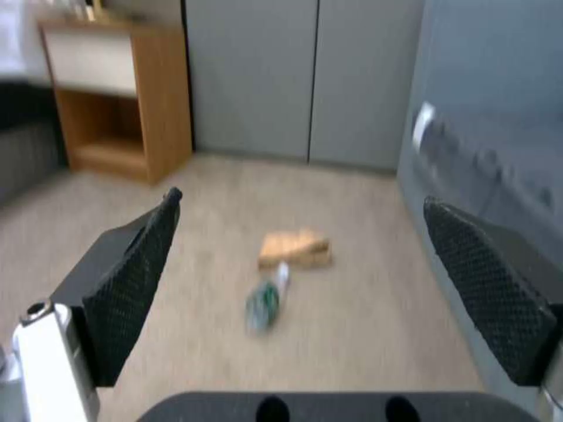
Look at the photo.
How long would a straight line from the brown paper bag seen at column 297, row 249 to pixel column 392, row 128 be in centimeters?
69.0
Range to pixel column 467, row 173 in centimeters?
56.2
If I'm looking through this camera, how far away is the brown paper bag seen at column 297, row 249 in centimeters?
73.0
Depth estimate for pixel column 415, row 264, please. I need it in centimeters.
75.6
Looking at this photo, what's the depth of pixel column 196, row 149 in centimeters?
135.4
